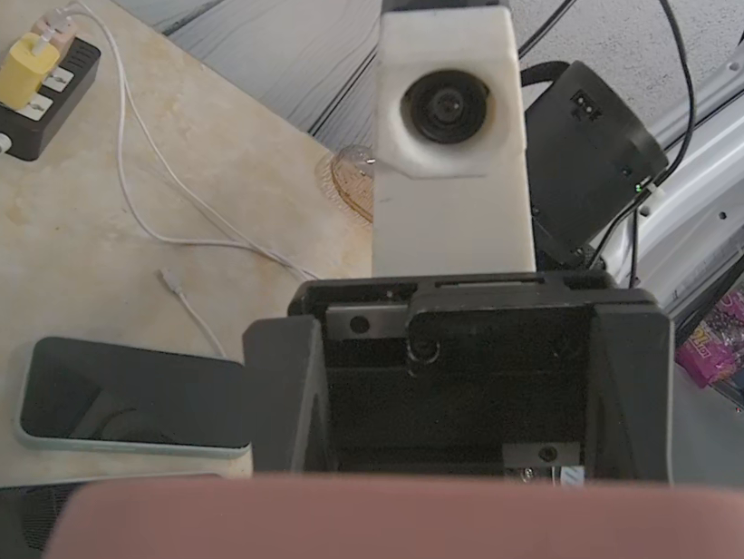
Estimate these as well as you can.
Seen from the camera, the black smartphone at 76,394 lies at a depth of 38.3 cm.
